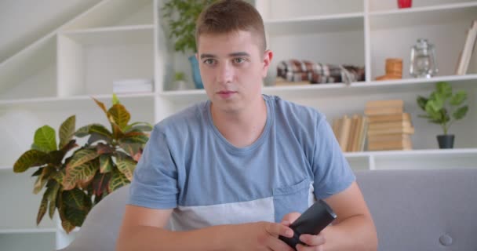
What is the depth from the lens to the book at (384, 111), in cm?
321.1
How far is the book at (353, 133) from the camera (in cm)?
324.4
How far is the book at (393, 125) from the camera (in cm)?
317.6
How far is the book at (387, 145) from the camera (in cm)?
316.3
